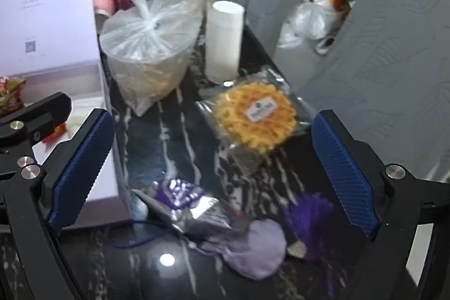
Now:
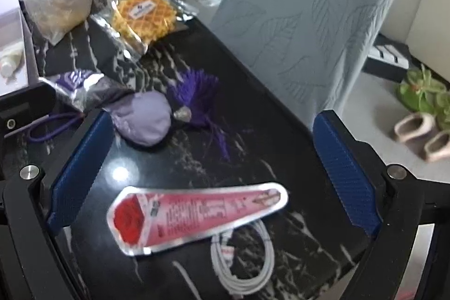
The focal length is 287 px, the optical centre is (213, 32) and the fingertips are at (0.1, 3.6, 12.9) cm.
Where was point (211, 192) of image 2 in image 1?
out of view
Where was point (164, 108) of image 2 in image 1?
[280, 244]
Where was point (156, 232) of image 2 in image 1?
out of view
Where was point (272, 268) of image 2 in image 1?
out of view
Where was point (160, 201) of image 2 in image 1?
out of view
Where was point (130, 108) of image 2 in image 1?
[245, 245]
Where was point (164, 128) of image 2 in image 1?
[276, 265]
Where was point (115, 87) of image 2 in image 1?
[231, 220]
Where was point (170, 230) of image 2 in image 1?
out of view
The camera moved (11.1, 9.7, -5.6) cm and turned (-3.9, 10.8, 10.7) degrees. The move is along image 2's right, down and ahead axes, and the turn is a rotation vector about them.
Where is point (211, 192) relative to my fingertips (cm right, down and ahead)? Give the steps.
In image 1: out of view, so can't triangulate
Estimated depth: about 23.2 cm
Right of the camera: about -0.2 cm
Down from the camera: about 14.6 cm
From the fingertips = (right, down, depth) - fingertips = (-0.2, 14.6, 23.2) - (0.1, 3.6, 12.9) = (-0.3, 11.0, 10.3) cm
Would closing now pinch that exact spot? no
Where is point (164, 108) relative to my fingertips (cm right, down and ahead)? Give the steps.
In image 1: (280, 244)
Lens distortion: too large to triangulate
Estimated depth: about 29.6 cm
Right of the camera: about -5.2 cm
Down from the camera: about 8.2 cm
From the fingertips = (right, down, depth) - fingertips = (-5.2, 8.2, 29.6) - (0.1, 3.6, 12.9) = (-5.3, 4.6, 16.7) cm
Would closing now pinch that exact spot? no
